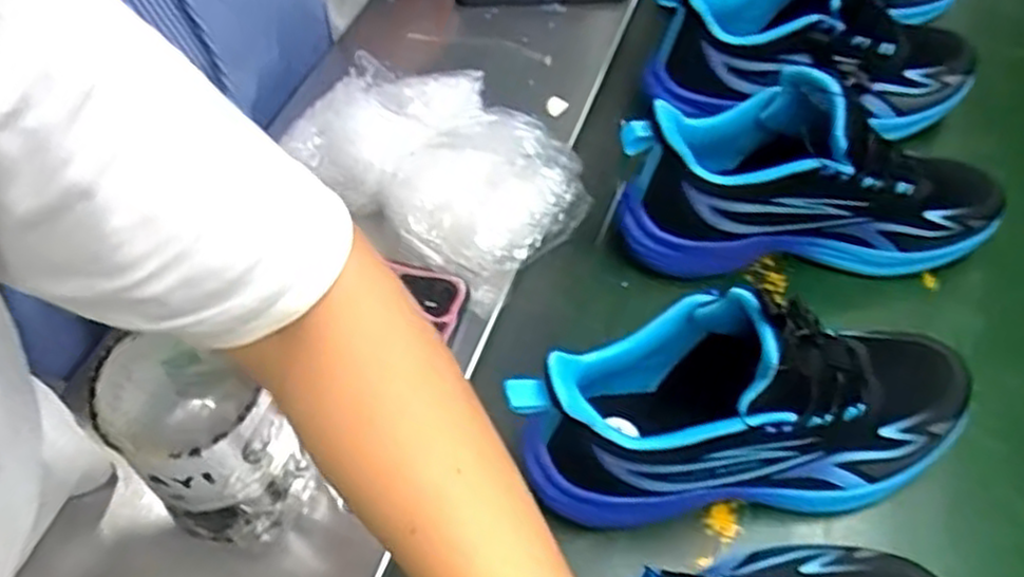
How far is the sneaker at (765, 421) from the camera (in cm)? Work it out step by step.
Edges: (509, 407), (971, 374)
True span parallel to the image plane ≈ 26.3 cm
Span in the image = √((971 - 509)² + (407 - 374)²) = 463 px
Focal length ≈ 770 px
Distance = focal length × true span / span in the image = 770 × 26.3 / 463 = 43.7 cm
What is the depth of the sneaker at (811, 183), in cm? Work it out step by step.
Edges: (618, 205), (1007, 200)
True span parallel to the image plane ≈ 27.3 cm
Span in the image = √((1007 - 618)² + (205 - 200)²) = 389 px
Distance = focal length × true span / span in the image = 770 × 27.3 / 389 = 54.0 cm
